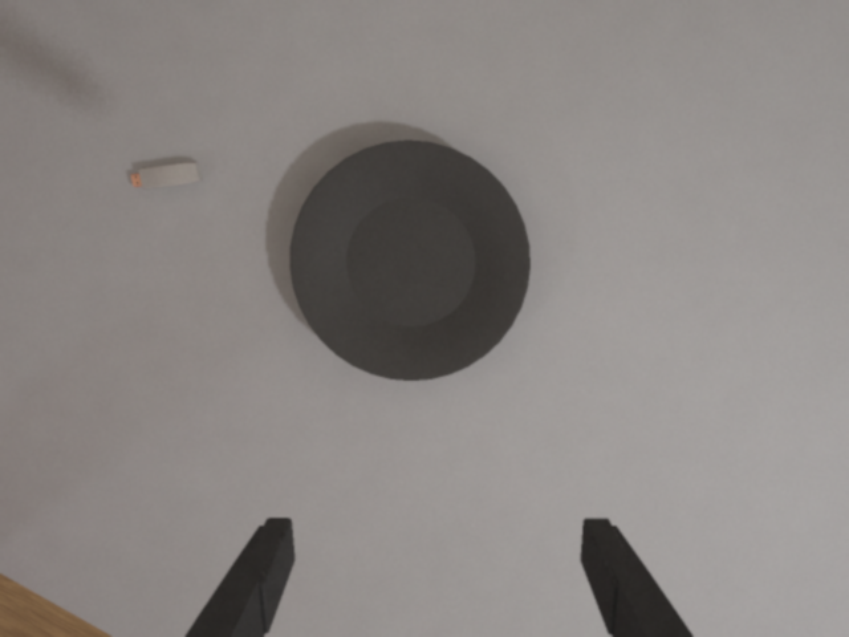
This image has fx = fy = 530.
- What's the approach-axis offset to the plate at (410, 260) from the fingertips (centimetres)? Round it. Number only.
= 22
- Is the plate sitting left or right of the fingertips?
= left
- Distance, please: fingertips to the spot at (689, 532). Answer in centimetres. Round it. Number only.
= 32
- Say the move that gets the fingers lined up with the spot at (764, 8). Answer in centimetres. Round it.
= right by 19; up by 19
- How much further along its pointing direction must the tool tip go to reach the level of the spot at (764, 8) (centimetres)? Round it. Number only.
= 22
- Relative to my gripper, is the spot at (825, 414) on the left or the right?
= right
